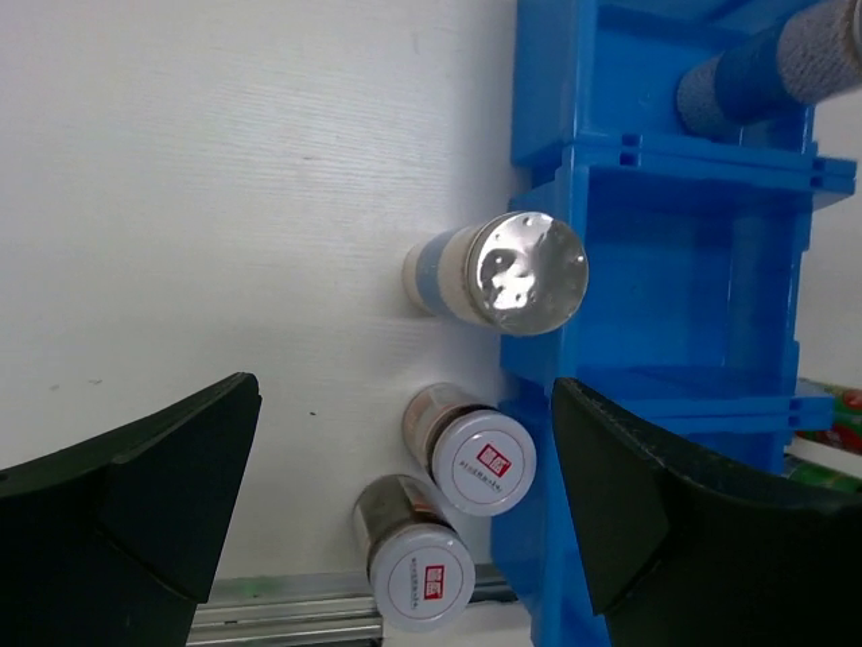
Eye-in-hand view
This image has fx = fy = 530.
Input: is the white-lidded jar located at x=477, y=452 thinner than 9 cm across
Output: yes
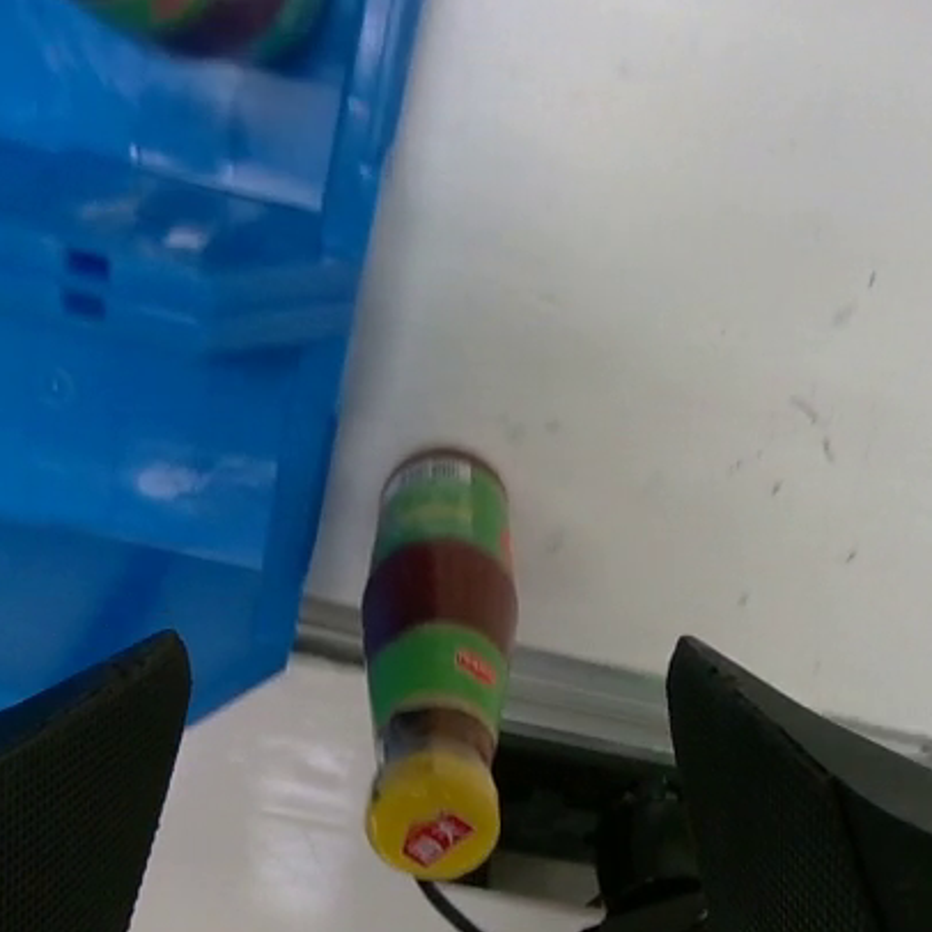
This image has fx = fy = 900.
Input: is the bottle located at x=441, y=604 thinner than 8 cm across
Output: yes
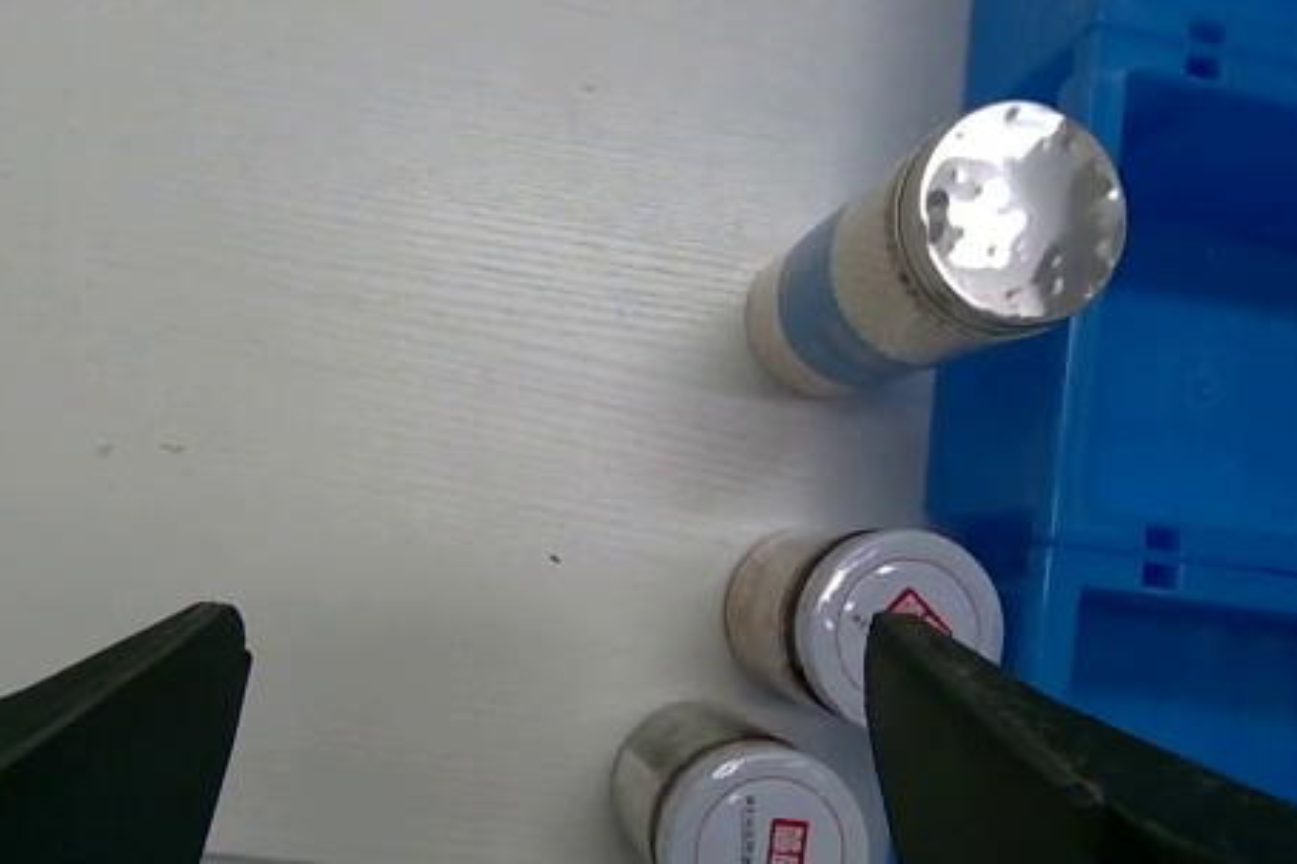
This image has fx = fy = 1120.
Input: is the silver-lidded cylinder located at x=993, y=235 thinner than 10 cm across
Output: yes
